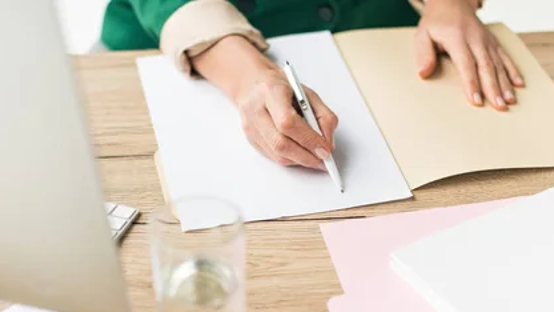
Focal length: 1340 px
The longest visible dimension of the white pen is 13cm.
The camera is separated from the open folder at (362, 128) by 126cm.
